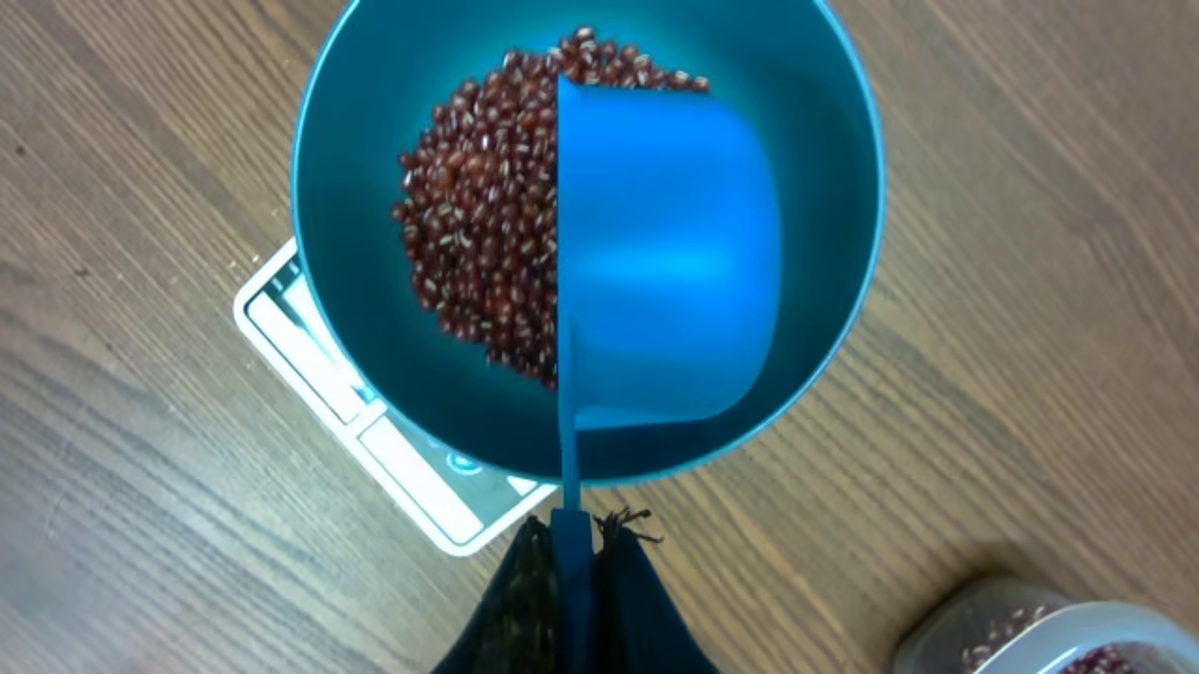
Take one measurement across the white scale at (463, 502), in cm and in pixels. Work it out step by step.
Physical span ~ 15.3 cm
Opposite edges: (247, 282), (506, 526)
Span in pixels = sqrt((506 - 247)**2 + (526 - 282)**2) = 356 px
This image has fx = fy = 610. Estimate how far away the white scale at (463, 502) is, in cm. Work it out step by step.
Distance = focal length * physical span / span in pixels = 610 * 15.3 / 356 = 26.2 cm
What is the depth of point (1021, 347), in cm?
27.9
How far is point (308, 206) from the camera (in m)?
0.17
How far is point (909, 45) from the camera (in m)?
0.27
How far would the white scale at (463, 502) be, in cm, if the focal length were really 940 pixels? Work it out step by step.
Distance = focal length * physical span / span in pixels = 940 * 15.3 / 356 = 40.4 cm
